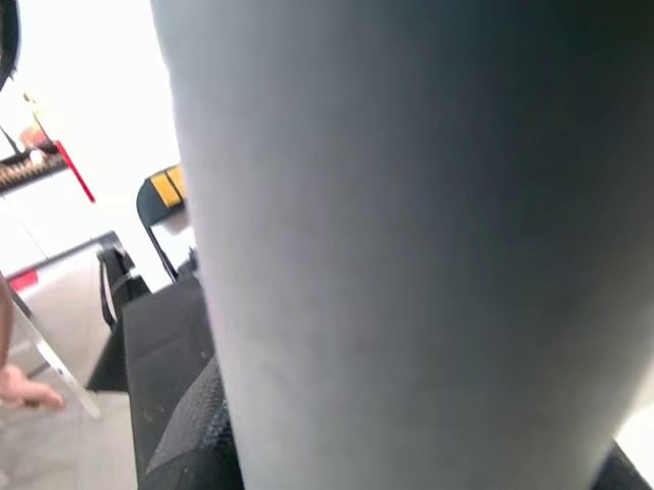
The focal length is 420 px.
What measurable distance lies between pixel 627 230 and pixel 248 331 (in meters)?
0.051

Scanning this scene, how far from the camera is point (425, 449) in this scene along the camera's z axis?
6.1 cm

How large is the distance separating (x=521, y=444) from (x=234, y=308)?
4.7cm

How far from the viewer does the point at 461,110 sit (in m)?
0.044

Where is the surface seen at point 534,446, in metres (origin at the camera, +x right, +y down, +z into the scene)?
(0.031, 0.031, 0.061)

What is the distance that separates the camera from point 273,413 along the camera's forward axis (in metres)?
0.065

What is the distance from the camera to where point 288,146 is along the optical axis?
49 millimetres

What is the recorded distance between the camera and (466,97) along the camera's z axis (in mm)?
44

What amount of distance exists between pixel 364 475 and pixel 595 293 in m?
0.043

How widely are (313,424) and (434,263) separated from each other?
3.2 centimetres

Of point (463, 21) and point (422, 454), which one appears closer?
point (463, 21)

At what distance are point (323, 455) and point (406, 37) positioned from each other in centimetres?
5.9

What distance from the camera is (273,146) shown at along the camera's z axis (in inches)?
1.96

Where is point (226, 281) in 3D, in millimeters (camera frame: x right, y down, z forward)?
(-15, 6, 63)

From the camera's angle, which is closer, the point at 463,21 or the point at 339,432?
the point at 463,21

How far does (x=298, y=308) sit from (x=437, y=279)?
0.019 metres

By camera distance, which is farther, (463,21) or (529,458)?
(529,458)

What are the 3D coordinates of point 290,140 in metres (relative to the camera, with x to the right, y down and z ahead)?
(-0.004, -0.012, 0.049)

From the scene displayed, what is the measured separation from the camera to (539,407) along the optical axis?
58 mm

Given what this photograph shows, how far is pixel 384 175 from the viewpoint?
4.7cm

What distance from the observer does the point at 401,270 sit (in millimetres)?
50
